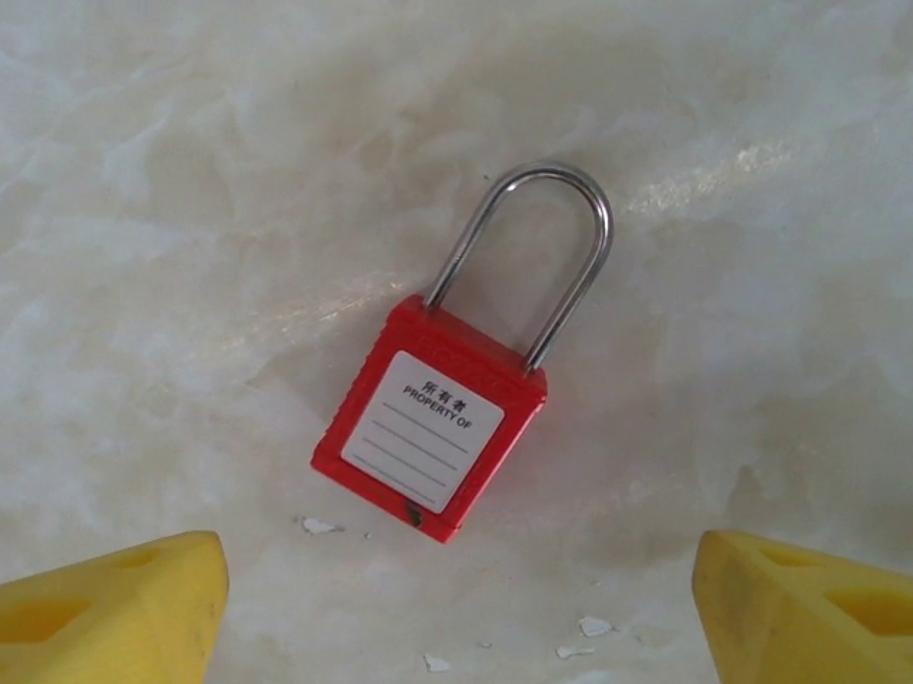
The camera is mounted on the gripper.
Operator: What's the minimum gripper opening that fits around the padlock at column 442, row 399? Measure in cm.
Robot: 3.7 cm
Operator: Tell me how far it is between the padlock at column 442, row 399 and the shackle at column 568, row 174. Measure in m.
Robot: 0.059 m
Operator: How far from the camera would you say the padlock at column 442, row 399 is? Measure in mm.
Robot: 124 mm
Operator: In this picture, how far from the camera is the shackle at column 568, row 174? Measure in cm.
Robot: 12.8 cm
